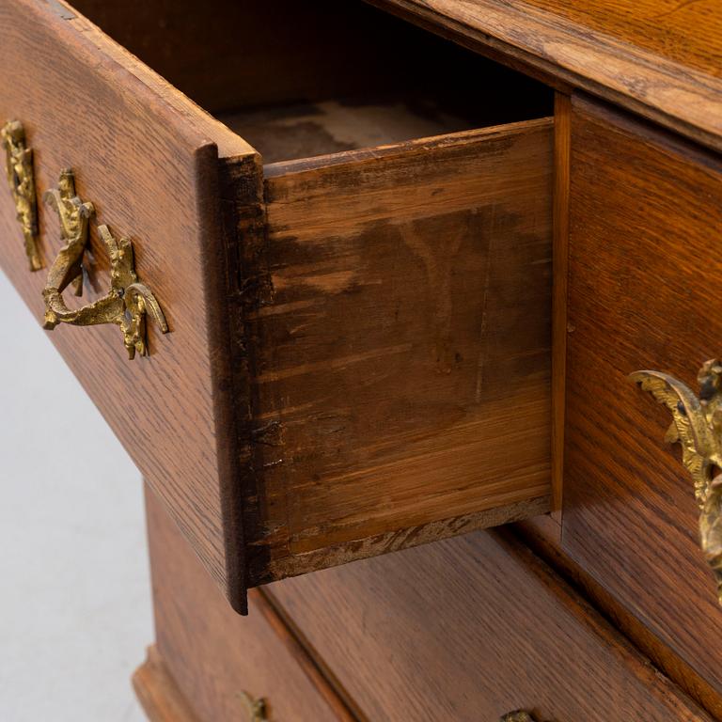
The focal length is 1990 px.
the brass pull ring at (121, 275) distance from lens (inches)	28.9
